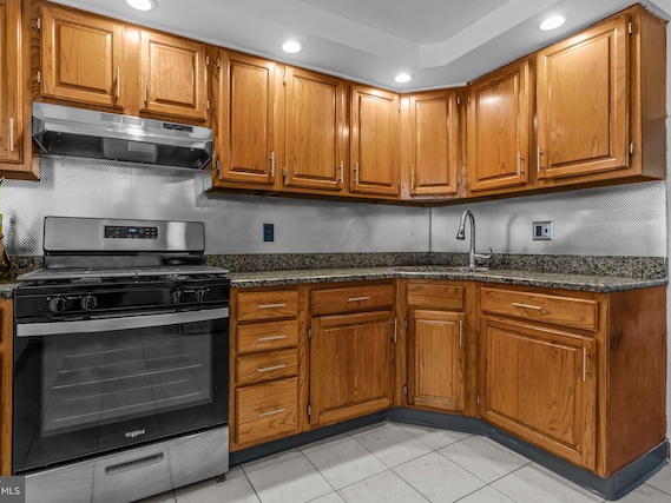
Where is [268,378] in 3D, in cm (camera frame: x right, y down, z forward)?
(-34, 65, 188)

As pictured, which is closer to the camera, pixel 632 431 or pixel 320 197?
pixel 632 431

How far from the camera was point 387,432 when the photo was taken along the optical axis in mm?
2218

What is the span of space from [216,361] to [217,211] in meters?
1.02

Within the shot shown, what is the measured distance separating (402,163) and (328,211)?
25.1 inches

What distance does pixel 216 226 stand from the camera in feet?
7.70

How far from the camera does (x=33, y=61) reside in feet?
5.53

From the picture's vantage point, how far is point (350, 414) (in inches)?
84.1

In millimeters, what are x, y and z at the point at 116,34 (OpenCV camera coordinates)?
(-1100, -1087, 1819)

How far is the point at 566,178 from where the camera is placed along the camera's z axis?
6.82ft

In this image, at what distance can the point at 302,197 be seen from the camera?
2543mm

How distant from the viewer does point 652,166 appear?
187cm

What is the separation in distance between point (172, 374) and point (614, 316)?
1.95 metres

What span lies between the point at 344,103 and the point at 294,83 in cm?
37

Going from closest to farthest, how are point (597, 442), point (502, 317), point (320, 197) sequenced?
point (597, 442)
point (502, 317)
point (320, 197)

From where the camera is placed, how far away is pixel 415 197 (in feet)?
8.88

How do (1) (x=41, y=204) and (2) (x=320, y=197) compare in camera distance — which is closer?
(1) (x=41, y=204)

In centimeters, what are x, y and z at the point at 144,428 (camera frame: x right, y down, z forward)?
(-83, 77, 158)

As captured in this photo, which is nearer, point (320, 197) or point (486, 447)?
point (486, 447)

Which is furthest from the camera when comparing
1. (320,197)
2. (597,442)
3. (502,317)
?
(320,197)

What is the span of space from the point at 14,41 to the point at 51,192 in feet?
2.33

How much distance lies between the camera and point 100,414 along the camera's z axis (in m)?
1.50

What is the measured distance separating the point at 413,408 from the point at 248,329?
1.17m
